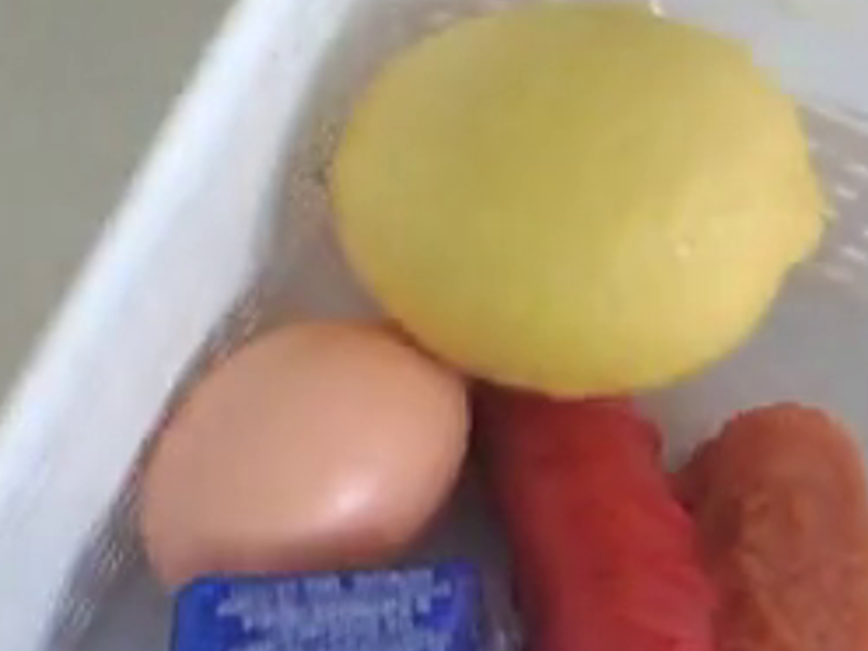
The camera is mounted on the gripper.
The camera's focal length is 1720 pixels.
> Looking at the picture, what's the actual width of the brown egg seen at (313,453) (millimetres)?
47 millimetres
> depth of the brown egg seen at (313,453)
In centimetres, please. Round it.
25 centimetres
